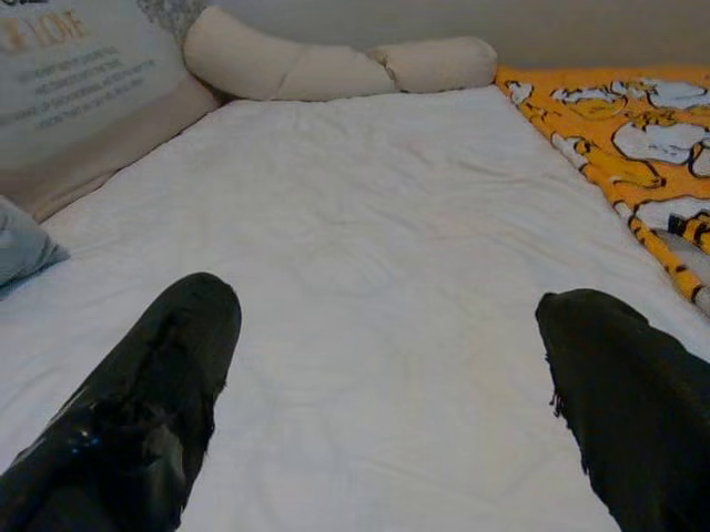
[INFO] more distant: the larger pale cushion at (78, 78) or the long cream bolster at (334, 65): The long cream bolster
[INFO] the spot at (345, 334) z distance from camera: 39.3 cm
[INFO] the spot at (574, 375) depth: 8.9 cm
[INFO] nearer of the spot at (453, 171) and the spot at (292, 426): The spot at (292, 426)
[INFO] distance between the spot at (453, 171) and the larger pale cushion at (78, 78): 59.7 cm
